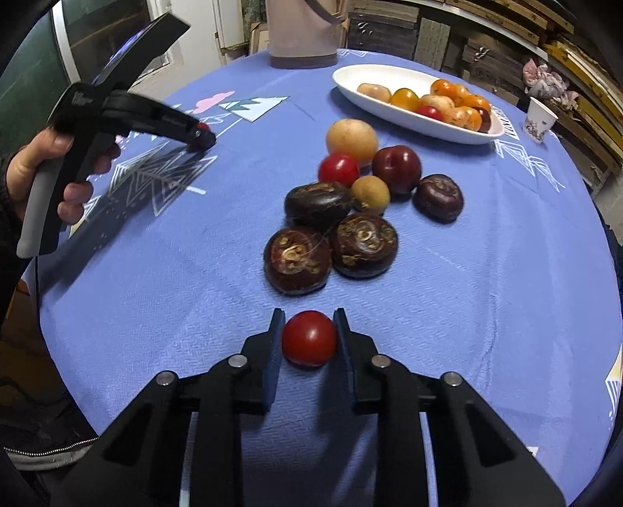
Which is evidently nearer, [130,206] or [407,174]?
[407,174]

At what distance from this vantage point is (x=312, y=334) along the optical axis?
0.334 ft

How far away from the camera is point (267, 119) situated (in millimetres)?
260

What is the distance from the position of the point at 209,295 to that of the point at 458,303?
0.163 meters

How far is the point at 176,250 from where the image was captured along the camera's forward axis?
6.40 inches

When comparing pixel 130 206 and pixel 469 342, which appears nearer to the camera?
pixel 469 342

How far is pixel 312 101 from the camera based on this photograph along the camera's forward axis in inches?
11.14

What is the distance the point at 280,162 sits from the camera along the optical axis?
0.687 feet

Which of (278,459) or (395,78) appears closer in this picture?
(278,459)

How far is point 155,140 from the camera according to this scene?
0.862ft

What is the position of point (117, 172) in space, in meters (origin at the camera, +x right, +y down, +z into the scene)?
(-0.255, -0.113, 0.231)

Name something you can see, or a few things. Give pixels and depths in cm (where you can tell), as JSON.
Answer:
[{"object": "paper cup", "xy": [539, 119]}, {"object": "dark plum", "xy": [396, 168], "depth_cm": 15.8}, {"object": "white oval dish", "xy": [351, 77], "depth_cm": 29.5}, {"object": "red cherry tomato", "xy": [309, 337], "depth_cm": 10.1}, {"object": "tan fruit", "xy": [351, 138], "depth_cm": 16.5}]

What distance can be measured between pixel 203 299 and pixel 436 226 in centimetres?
17.6

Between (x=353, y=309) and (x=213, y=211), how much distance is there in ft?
0.429

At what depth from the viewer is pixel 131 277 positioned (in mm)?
151

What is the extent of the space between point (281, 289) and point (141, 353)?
0.106 meters

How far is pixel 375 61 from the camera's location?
429 mm

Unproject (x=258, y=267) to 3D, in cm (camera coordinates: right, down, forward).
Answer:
(-3.2, 0.7, 15.3)
